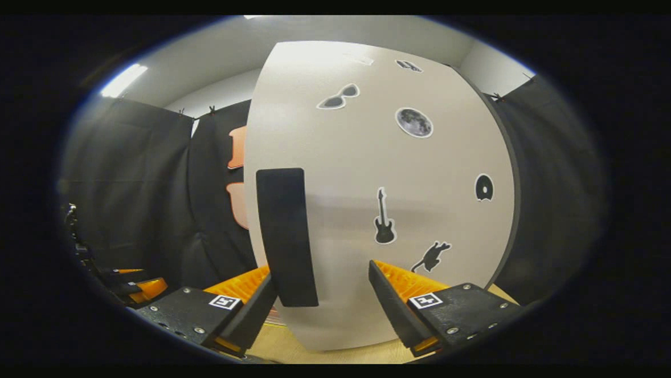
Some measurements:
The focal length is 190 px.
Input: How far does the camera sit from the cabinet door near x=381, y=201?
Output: About 158 millimeters from the camera.
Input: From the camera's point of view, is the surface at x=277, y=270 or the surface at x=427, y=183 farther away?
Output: the surface at x=427, y=183
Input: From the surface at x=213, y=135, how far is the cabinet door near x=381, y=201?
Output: They're about 908 millimeters apart.
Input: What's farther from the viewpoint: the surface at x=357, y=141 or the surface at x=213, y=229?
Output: Looks like the surface at x=213, y=229.
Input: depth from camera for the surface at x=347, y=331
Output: Depth: 148 millimeters.
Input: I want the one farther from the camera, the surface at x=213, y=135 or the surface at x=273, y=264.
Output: It would be the surface at x=213, y=135.
